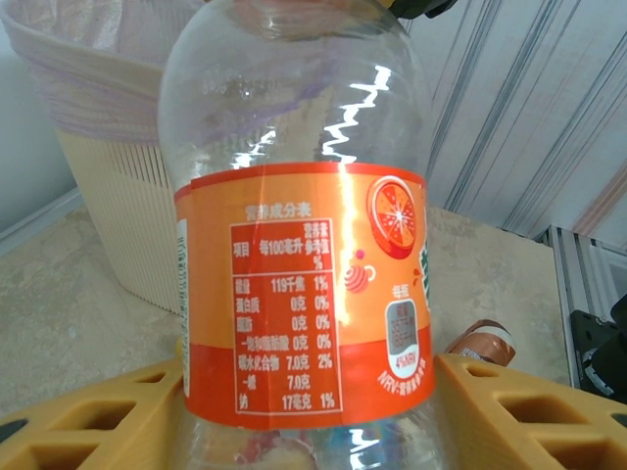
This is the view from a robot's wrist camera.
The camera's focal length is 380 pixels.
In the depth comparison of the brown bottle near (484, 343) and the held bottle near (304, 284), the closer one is the held bottle.
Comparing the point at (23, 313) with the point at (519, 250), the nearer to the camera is the point at (23, 313).
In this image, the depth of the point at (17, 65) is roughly 50.5 centimetres.
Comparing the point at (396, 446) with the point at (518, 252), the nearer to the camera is the point at (396, 446).
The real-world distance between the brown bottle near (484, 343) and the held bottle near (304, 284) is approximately 41.4 centimetres.
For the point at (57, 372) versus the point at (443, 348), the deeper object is the point at (443, 348).
